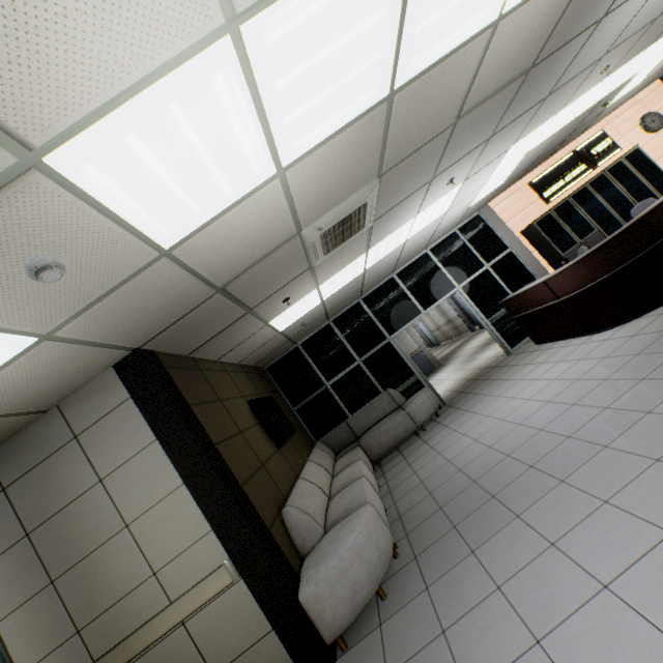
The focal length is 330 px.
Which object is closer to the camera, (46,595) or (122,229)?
(122,229)

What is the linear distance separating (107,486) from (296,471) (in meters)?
2.75

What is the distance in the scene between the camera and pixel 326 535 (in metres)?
3.59

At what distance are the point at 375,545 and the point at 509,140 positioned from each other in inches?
231

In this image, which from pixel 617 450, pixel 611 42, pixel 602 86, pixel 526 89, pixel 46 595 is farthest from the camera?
pixel 602 86

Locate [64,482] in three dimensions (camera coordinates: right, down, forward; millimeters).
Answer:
(-2516, 1422, 3127)

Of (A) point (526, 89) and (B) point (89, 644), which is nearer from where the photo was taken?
(B) point (89, 644)

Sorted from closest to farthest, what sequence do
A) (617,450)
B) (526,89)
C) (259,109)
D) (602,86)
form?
(259,109) < (617,450) < (526,89) < (602,86)

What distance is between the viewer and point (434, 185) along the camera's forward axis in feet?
15.6

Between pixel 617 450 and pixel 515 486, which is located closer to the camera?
pixel 617 450

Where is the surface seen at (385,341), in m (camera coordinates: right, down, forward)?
(1.34, 0.24, 8.17)

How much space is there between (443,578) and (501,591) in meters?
0.61

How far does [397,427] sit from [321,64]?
6.41 metres

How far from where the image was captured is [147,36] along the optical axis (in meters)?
1.25

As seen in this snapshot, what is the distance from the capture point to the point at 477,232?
8484 millimetres

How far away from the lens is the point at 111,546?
3023 mm

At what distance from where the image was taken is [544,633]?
1902 millimetres

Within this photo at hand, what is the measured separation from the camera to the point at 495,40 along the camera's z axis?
268cm

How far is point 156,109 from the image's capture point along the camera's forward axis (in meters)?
1.49

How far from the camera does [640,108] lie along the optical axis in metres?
8.73

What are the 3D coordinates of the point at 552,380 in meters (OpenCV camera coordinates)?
(3.31, 0.74, 4.96)

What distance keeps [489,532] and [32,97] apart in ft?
13.2

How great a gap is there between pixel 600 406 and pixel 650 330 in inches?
66.9
